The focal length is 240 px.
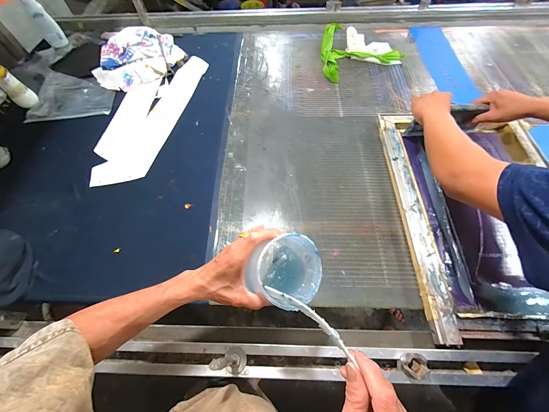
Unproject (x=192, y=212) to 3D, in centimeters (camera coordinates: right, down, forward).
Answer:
(-20.1, 1.5, 58.8)

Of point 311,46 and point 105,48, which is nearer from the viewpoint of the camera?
point 105,48

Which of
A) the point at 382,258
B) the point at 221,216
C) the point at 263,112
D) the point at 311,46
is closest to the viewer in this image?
the point at 382,258

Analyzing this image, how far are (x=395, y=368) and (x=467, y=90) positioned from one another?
2.656ft

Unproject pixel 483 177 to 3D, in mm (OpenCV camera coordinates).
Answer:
(282, -38, 325)

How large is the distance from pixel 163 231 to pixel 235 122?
0.373 meters

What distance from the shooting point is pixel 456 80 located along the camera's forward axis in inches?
29.94

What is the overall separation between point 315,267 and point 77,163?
0.674 m

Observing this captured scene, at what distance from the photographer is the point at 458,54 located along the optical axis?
0.845 metres

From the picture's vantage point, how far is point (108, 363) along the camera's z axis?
0.414m

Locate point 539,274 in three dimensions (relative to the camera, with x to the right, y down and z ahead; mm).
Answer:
(299, 77, 272)

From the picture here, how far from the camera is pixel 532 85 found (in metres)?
0.751

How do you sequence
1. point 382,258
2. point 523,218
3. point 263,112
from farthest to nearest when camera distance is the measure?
point 263,112 → point 382,258 → point 523,218

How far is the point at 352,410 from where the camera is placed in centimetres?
22.8

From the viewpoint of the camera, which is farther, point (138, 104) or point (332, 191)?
point (138, 104)

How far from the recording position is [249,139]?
0.687 meters

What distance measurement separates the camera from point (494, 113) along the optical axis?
21.57 inches

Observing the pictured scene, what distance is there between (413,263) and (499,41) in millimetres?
956

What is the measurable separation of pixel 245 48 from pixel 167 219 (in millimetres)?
691

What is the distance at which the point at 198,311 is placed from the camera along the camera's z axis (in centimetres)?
118.3

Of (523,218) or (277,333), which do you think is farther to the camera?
(277,333)

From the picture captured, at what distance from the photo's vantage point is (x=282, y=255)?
0.411 meters

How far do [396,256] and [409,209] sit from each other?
0.368 ft
